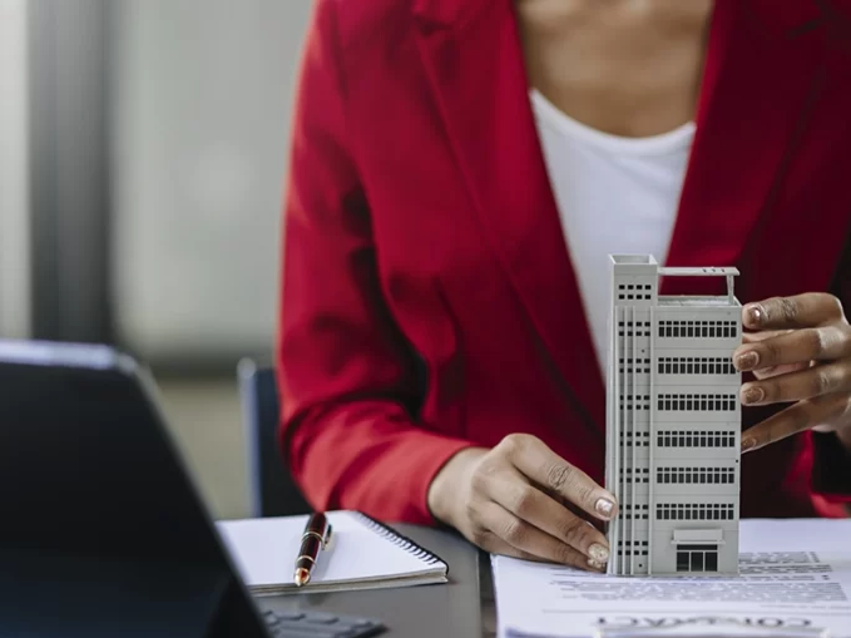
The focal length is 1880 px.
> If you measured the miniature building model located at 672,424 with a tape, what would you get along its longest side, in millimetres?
About 227 millimetres.
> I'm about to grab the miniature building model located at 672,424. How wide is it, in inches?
About 3.9 inches.
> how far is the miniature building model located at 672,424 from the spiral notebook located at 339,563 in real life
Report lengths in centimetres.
About 28.5 centimetres.
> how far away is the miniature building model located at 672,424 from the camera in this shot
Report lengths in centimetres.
About 141.2 centimetres.
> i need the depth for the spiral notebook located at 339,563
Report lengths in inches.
About 57.9 inches.
